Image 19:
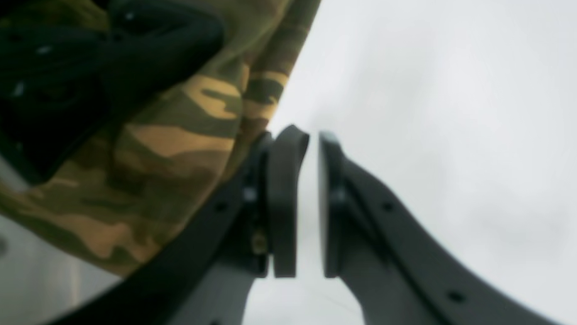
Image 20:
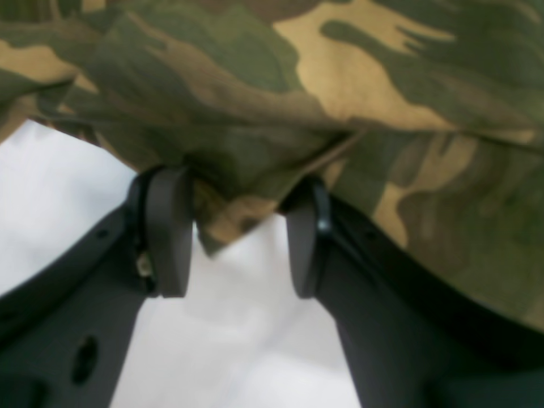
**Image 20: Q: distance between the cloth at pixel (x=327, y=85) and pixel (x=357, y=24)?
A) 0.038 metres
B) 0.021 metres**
B

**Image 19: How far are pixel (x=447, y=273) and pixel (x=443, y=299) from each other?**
0.007 metres

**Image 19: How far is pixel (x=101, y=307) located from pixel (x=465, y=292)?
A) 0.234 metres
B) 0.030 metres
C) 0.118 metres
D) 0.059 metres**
D

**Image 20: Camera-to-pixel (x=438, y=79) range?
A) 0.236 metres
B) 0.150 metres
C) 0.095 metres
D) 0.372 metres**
C

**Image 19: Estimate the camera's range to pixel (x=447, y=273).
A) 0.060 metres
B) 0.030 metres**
A

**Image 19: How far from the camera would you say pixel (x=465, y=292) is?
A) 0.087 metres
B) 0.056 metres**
B

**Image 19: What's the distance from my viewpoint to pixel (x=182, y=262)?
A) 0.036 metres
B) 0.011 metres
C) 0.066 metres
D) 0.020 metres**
C

